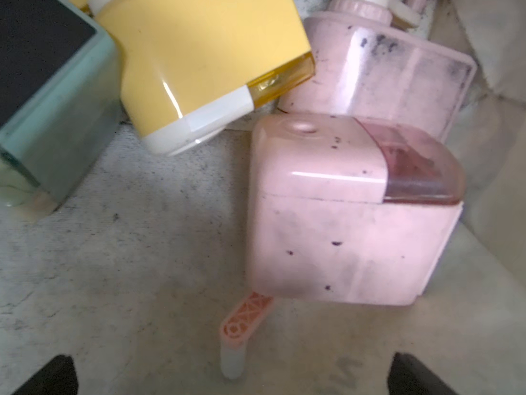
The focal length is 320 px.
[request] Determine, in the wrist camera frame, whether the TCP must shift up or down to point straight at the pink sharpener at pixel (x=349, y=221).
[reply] Up.
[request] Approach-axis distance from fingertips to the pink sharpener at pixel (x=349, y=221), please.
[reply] 3.8 centimeters.
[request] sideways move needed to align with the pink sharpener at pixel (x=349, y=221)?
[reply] 4.1 centimeters to the right.
